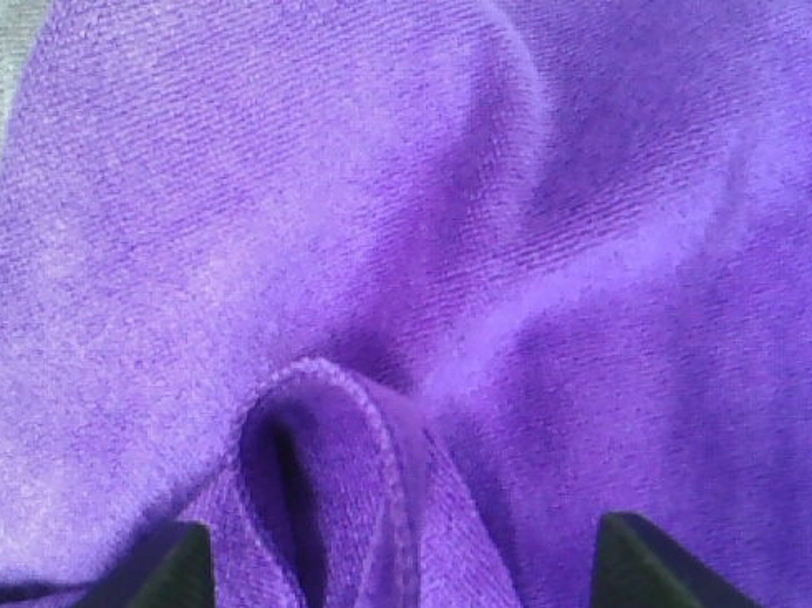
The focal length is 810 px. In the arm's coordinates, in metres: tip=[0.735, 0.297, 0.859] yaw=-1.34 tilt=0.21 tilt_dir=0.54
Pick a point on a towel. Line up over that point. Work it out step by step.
Towel: pixel (393, 290)
Going straight down, the gripper lands at: (396, 575)
Error right in the image ~ -0.003 m
Error up in the image ~ 0.040 m
Image right, in the arm's axes = (cos(yaw), sin(yaw)) = (cos(-1.34), sin(-1.34)) = (0.229, -0.973)
Image up, in the arm's axes = (-sin(yaw), cos(yaw)) = (0.973, 0.229)
Move = error right * image right + error up * image up = -0.003 * (0.229, -0.973) + 0.040 * (0.973, 0.229) = (0.038, 0.012) m
New position = tip + move = (0.735, 0.297) + (0.038, 0.012) = (0.773, 0.309) m
Distance to move = sqrt(0.038**2 + 0.012**2) = 0.040 m
Lined up before the move (within 0.02 m)? 0.040 >= 0.02, so no
